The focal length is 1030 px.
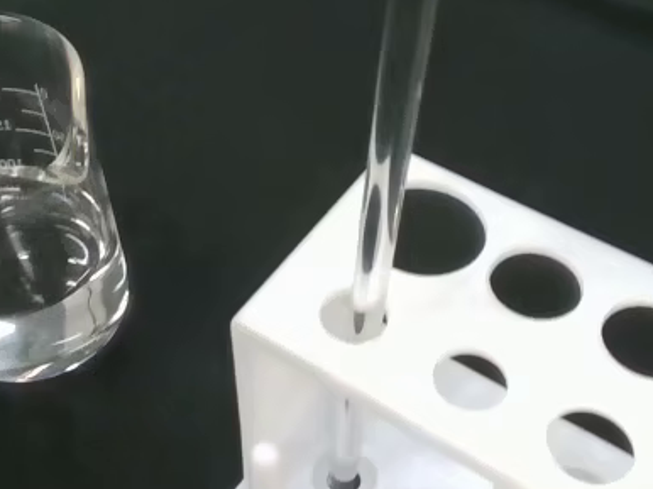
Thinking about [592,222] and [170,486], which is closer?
[170,486]

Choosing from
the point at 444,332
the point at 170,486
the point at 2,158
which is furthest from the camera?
the point at 2,158

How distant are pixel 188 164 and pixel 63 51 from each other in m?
0.11

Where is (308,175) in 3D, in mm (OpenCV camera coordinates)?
(-7, -26, 390)

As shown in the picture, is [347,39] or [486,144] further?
[347,39]

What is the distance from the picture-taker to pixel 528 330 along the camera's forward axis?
9.47 inches

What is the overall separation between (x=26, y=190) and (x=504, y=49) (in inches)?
9.41

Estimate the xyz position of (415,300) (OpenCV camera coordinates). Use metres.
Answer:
(0.021, 0.013, 0.246)

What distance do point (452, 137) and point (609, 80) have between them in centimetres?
7.5

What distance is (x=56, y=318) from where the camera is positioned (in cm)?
31.3

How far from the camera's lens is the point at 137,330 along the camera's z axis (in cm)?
34.4

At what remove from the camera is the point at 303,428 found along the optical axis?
0.28m

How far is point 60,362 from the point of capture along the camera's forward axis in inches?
12.86

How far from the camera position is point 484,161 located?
0.40 metres

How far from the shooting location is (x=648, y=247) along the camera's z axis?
369mm

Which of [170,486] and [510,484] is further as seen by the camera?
[170,486]

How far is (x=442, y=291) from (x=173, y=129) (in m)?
0.19

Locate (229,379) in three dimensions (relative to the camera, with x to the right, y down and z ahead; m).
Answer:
(-0.031, 0.044, 0.332)

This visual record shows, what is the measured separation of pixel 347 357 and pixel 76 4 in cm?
28.1

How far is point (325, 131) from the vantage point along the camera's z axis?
15.98 inches

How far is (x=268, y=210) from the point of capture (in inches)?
14.92

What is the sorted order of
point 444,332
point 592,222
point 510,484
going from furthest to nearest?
point 592,222 > point 444,332 > point 510,484

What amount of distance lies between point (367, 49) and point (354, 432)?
0.20 meters
